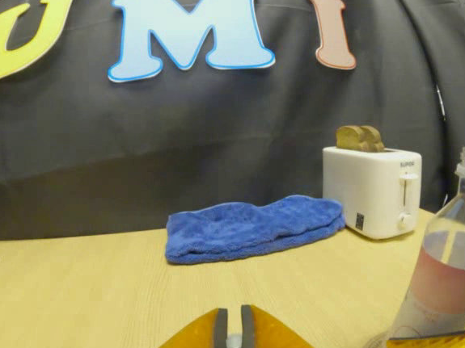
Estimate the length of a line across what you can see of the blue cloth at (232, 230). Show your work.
Actual size ≈ 37.3 cm
Opposite edges: (167, 238), (343, 218)
Size in pixels = √((343 - 167)² + (238 - 218)²) = 177 px
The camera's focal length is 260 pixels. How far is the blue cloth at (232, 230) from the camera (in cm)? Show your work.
Depth = focal length · actual size / size in pixels = 260 · 37.3 / 177 = 54.8 cm
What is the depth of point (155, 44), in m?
0.49
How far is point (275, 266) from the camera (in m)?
0.41
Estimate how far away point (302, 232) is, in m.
0.49
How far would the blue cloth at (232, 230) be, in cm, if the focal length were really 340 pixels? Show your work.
Depth = focal length · actual size / size in pixels = 340 · 37.3 / 177 = 71.6 cm
